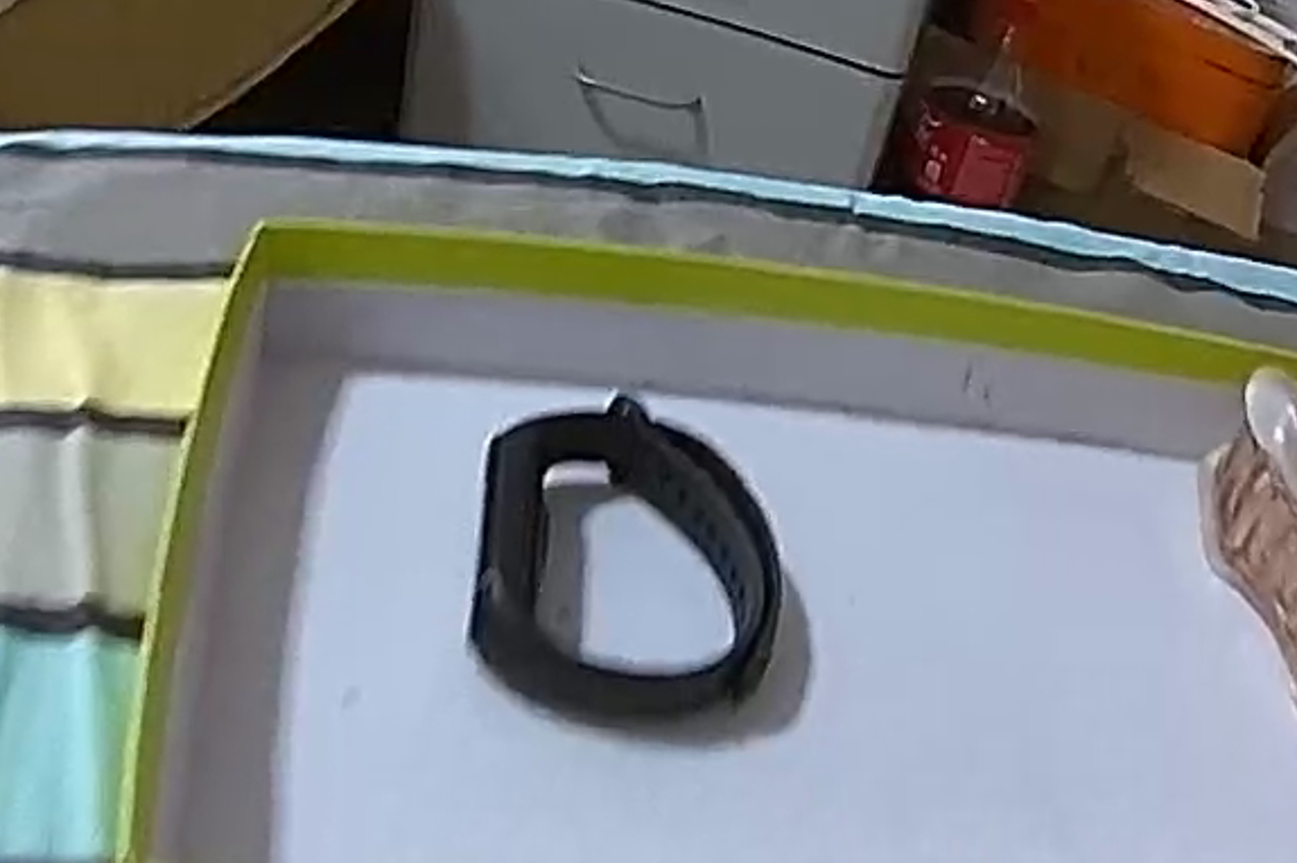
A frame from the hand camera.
### How wide is the black wristband @ (651,459) from the gripper's point of view? Measure in centimetres. Answer in a sentence.
The span of the black wristband @ (651,459) from edge to edge is 5.3 cm.

